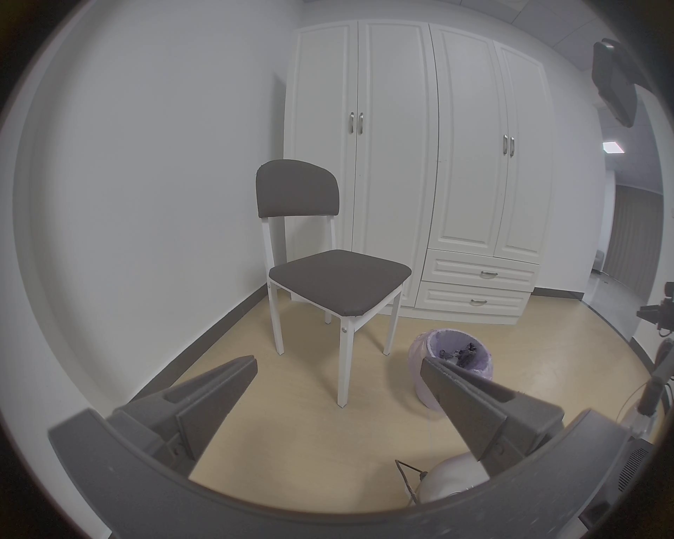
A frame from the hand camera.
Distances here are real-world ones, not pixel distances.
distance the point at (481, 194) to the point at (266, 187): 38.5 inches
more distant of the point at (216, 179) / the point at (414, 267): the point at (414, 267)
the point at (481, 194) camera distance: 28.4 inches
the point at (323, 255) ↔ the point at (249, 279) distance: 23.9 inches
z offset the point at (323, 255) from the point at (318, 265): 4.0 inches
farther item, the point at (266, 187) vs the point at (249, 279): the point at (249, 279)
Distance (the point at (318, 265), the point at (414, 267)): 22.8 inches
